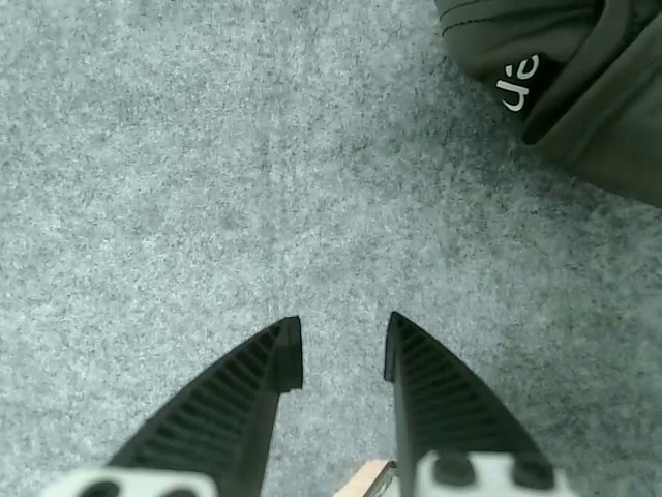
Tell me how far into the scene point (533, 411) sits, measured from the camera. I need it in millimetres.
210mm

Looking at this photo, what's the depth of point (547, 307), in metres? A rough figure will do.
0.20m

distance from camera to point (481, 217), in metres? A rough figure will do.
0.20m

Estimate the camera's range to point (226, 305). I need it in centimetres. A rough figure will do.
22cm

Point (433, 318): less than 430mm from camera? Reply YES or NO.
YES

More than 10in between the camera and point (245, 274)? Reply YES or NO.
NO

